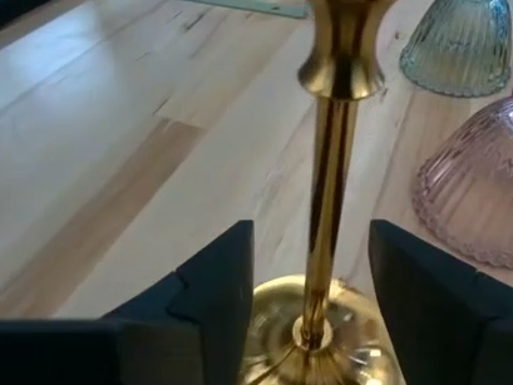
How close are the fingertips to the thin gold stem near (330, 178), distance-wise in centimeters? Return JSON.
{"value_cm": 4.1}
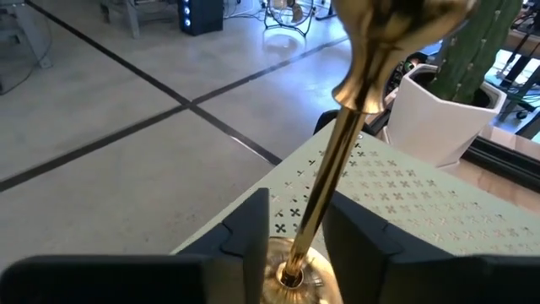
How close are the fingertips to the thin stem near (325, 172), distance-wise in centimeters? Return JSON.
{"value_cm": 3.6}
